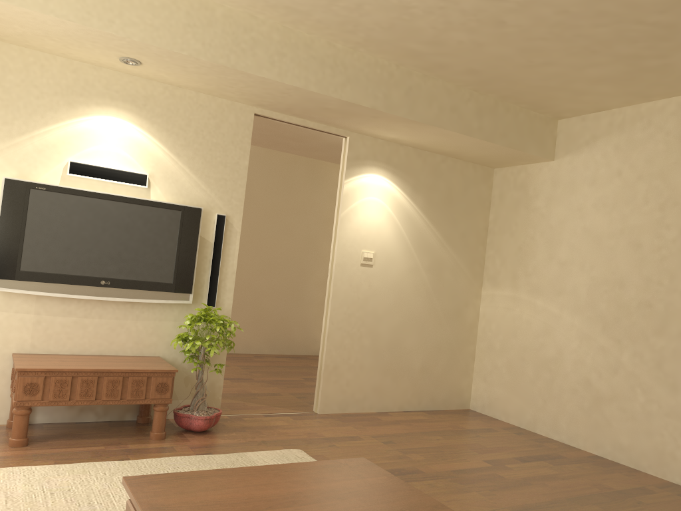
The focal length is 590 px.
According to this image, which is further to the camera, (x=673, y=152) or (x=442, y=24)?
(x=673, y=152)

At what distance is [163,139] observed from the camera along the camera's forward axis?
180 inches

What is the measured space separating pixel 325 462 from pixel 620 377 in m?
3.36

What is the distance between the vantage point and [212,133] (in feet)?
15.6

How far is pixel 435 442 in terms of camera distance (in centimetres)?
483

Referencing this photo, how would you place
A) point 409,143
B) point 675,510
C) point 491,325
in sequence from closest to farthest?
point 675,510 → point 409,143 → point 491,325

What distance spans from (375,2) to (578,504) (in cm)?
342

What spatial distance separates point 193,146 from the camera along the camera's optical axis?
4.69 meters

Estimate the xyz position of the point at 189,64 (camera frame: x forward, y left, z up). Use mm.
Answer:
(4048, 1038, 1308)

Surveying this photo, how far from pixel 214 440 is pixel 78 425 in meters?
0.98

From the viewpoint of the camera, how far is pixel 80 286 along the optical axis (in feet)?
13.8

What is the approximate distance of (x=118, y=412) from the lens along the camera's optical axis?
446 centimetres

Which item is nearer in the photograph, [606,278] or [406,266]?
[606,278]

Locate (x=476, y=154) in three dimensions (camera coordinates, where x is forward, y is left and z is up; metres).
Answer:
(5.79, -1.33, 0.99)

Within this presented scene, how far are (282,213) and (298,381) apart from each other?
9.25 ft

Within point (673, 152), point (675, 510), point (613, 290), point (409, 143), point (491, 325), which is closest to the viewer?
point (675, 510)

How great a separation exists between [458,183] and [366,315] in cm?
172

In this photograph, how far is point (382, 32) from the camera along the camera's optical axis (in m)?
4.13

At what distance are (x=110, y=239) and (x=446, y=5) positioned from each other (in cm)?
280

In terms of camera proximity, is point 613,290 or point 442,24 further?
point 613,290

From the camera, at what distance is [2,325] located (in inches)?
159

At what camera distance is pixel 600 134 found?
17.4ft

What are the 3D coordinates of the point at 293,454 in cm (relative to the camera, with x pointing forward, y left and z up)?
(412, 33, -139)
